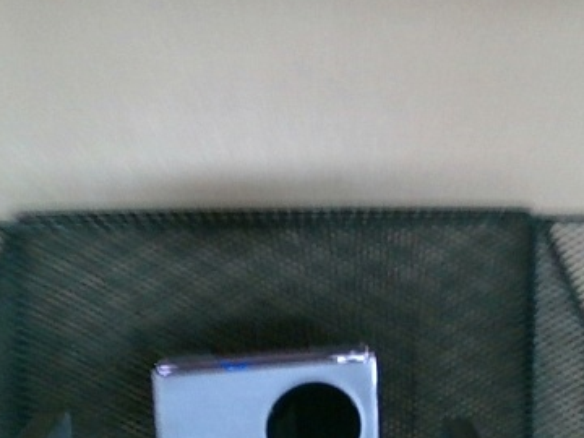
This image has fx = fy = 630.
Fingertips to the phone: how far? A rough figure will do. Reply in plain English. The straight-line distance between the gripper tips and the phone is 5 cm.
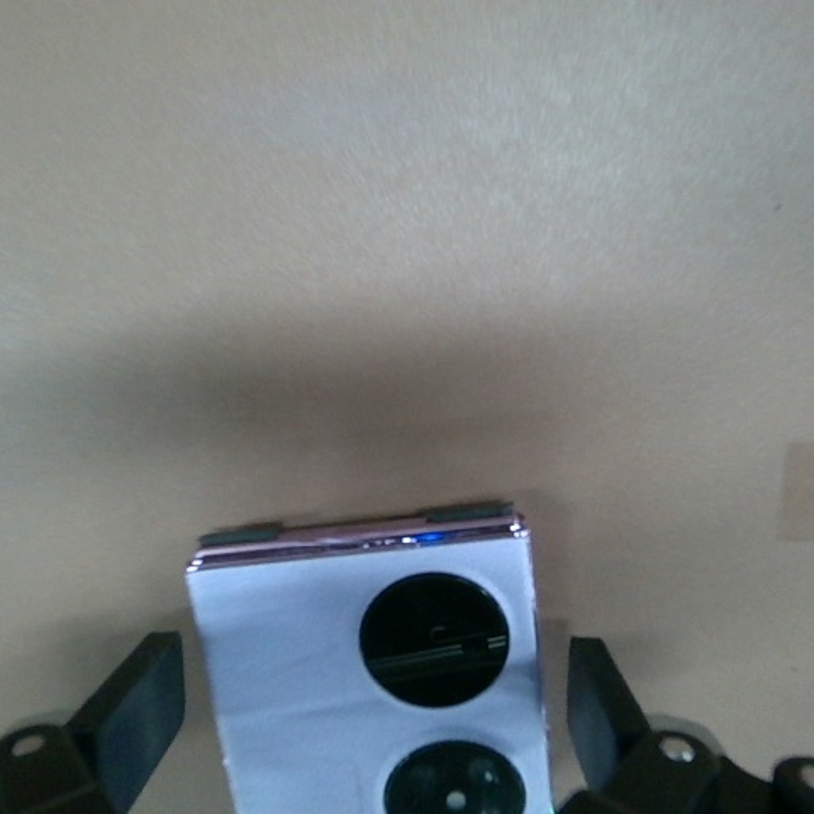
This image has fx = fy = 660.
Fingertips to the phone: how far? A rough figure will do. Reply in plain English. The straight-line distance between the gripper tips and the phone is 2 cm.
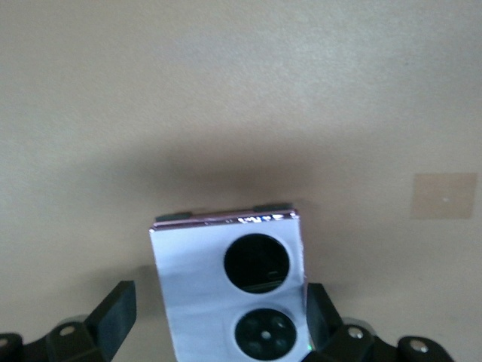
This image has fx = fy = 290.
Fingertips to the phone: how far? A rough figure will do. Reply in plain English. The straight-line distance between the gripper tips and the phone is 3 cm.
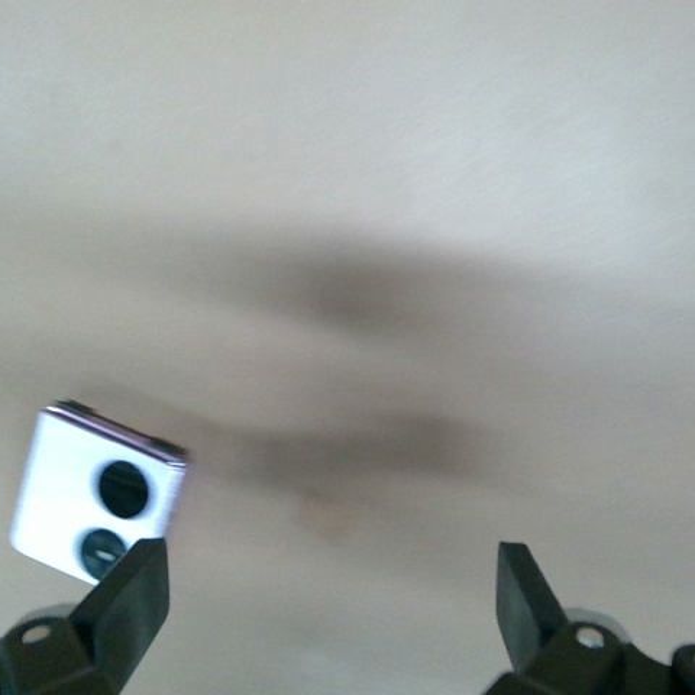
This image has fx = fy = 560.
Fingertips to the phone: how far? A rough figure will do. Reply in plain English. The straight-line distance between the gripper tips and the phone is 17 cm.
